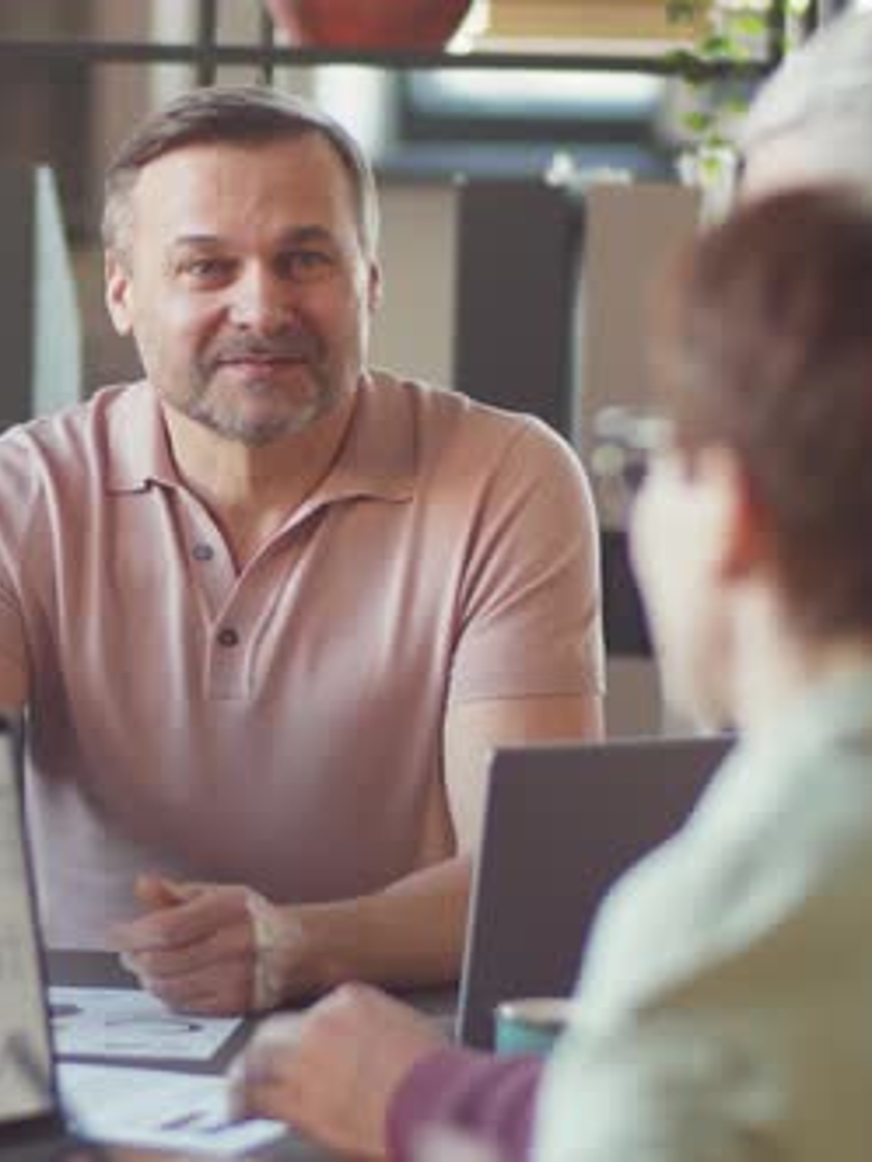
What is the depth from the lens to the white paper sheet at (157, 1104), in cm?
256.0
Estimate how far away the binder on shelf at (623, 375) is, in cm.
417.8
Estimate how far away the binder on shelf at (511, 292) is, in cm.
425.8
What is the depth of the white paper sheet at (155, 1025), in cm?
276.8
